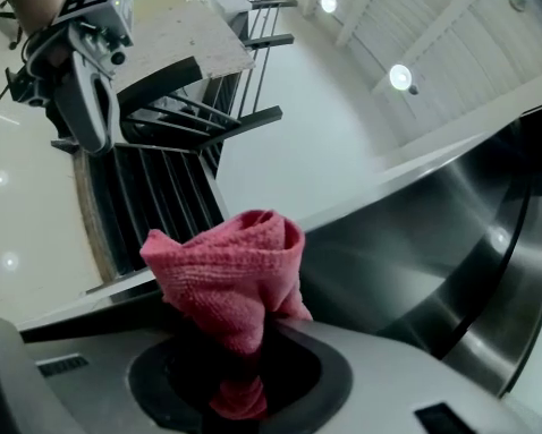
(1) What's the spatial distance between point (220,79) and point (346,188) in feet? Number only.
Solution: 9.5
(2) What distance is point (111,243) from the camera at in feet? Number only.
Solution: 3.2
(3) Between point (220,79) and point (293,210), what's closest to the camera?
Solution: point (220,79)
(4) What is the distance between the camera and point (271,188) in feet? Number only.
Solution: 10.2
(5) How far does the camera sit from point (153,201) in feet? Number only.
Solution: 4.4
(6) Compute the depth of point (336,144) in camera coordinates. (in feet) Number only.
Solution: 10.7
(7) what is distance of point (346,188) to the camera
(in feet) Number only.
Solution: 10.8
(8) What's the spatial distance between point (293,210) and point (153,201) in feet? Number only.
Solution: 7.7
